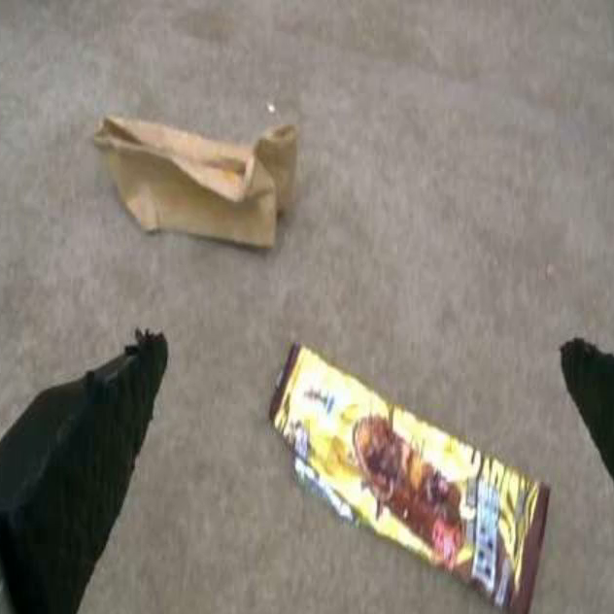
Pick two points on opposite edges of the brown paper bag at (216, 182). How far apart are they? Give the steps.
Physical size: about 16.6 cm
Edge pixels: (114, 178), (293, 186)
Apparent size = sqrt((293 - 114)^2 + (186 - 178)^2) = 179 px
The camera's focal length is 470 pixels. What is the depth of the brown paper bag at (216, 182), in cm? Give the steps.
Depth = focal length * physical size / apparent size = 470 * 16.6 / 179 = 43.6 cm
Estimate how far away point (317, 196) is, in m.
0.490
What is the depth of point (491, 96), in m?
0.595
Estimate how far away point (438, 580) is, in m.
0.329
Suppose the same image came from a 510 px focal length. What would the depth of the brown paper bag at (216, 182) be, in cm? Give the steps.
Depth = focal length * physical size / apparent size = 510 * 16.6 / 179 = 47.3 cm
